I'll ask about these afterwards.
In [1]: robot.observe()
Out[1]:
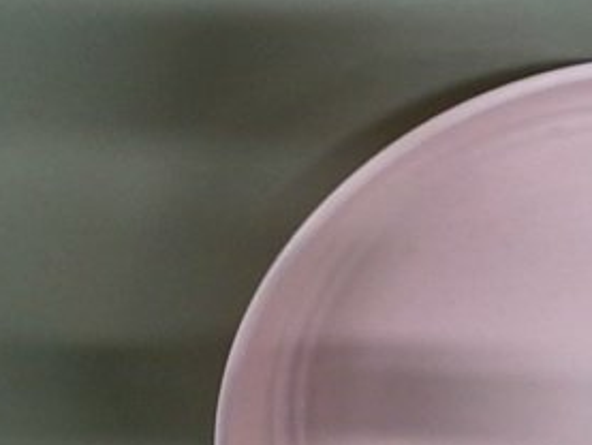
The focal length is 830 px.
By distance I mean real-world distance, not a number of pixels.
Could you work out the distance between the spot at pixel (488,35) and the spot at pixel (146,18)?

0.081 metres

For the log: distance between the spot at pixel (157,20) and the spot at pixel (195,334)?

0.082 metres

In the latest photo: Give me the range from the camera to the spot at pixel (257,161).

0.204 metres

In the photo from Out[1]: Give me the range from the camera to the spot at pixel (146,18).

0.193 metres

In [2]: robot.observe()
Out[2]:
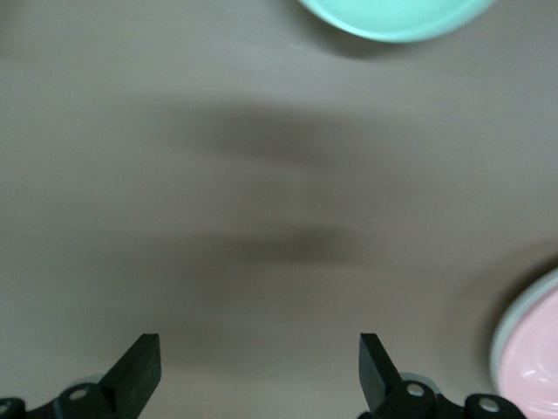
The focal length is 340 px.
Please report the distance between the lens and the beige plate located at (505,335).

0.288 metres

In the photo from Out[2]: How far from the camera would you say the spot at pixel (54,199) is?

0.268 metres

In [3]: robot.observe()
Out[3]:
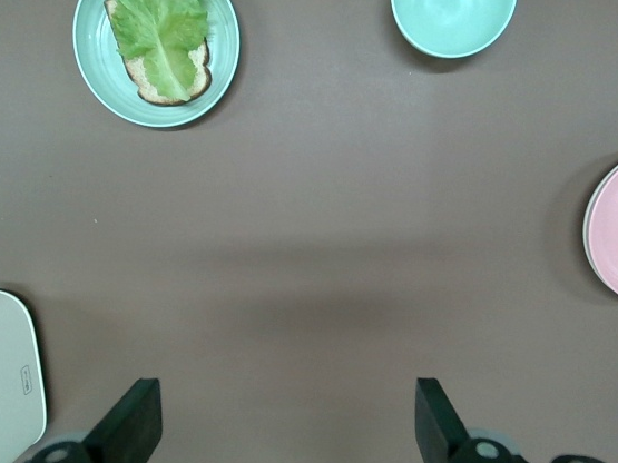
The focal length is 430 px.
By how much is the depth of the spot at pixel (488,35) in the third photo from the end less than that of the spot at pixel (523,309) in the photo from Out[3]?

0.365 metres

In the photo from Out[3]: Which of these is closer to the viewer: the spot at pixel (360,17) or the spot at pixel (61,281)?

the spot at pixel (360,17)

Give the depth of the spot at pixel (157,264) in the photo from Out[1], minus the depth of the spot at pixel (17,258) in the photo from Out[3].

-0.374 metres

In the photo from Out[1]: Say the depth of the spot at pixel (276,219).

0.209 metres

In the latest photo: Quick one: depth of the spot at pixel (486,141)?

0.527 metres

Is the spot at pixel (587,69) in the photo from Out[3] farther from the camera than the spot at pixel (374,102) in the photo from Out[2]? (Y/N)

Y

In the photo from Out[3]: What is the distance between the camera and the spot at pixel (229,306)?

0.581 metres

